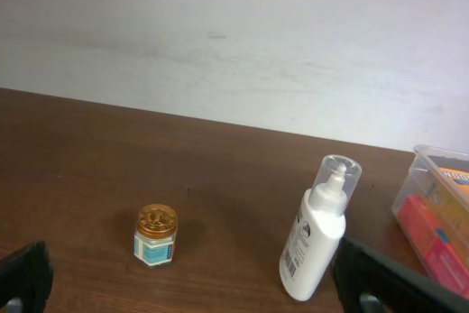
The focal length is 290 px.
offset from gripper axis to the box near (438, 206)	0.280m right and 0.131m down
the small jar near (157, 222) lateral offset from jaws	0.036m left
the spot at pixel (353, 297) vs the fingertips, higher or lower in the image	lower
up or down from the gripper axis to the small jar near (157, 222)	down
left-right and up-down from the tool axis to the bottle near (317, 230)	0.098m right and 0.086m down
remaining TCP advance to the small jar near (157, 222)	0.148m
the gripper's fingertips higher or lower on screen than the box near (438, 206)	lower
